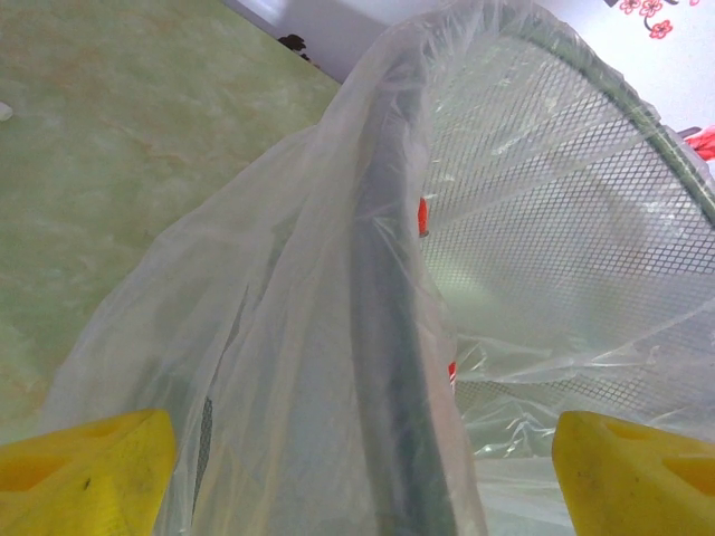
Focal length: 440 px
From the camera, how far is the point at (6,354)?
251 mm.
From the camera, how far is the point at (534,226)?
230 mm.
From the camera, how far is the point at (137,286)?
301 mm.
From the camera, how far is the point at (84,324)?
281 mm.
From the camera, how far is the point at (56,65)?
332 mm.
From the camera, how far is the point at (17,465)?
69 mm.
